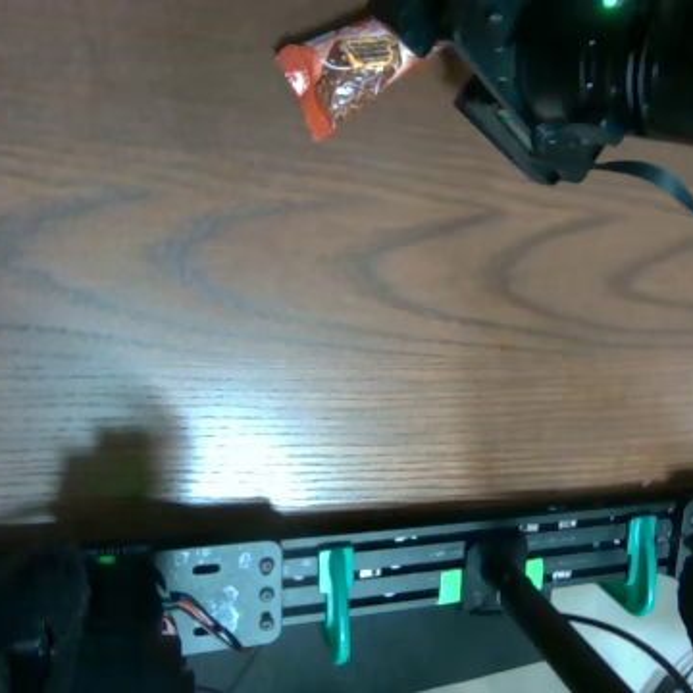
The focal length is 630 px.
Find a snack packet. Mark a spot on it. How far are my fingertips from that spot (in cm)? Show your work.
Where the fingertips would meet: pixel (375, 569), depth ≈ 9.5 cm
Snack packet: pixel (349, 64), depth ≈ 34.8 cm
Forward = object depth - fingertip depth = 34.8 - 9.5 = 25.3 cm
Right of the fingertips ≈ -1.7 cm
Down from the fingertips ≈ -19.2 cm
Total distance = √(forward² + right² + down²) = √(25.3² + (-1.7)² + (-19.2)²) = 31.8 cm
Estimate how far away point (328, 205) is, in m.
0.377
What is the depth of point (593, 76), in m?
0.215
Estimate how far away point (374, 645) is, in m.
0.430
